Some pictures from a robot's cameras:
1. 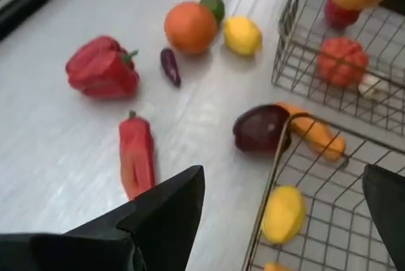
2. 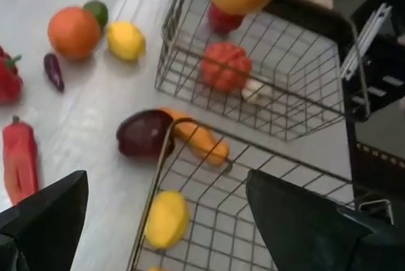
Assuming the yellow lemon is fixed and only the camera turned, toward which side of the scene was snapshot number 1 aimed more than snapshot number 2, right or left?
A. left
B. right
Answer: A
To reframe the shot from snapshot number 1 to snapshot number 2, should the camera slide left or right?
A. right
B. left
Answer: A
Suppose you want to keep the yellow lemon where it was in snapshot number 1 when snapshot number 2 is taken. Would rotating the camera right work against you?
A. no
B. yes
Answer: B
